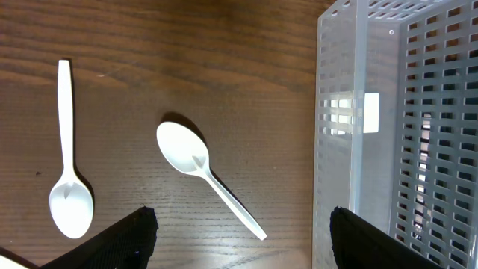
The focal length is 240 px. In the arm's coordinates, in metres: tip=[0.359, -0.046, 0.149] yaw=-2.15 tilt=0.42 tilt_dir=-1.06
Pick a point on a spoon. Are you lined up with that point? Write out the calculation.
Spoon: pixel (183, 148)
Spot straight below the gripper: (209, 154)
Offset right in the picture ≈ -0.025 m
Offset up in the picture ≈ 0.007 m
Picture right, in the arm's axes = (cos(yaw), sin(yaw)) = (cos(-2.15), sin(-2.15)) = (-0.547, -0.837)
Picture up, in the arm's axes = (-sin(yaw), cos(yaw)) = (0.837, -0.547)
Move = offset right × picture right + offset up × picture up = -0.025 × (-0.547, -0.837) + 0.007 × (0.837, -0.547) = (0.020, 0.017) m
Target = tip + move = (0.359, -0.046) + (0.020, 0.017) = (0.379, -0.029) m
Length of the move = √(0.020² + 0.017²) = 0.026 m
Lined up (within 0.02 m)? 0.026 ≥ 0.02, so no
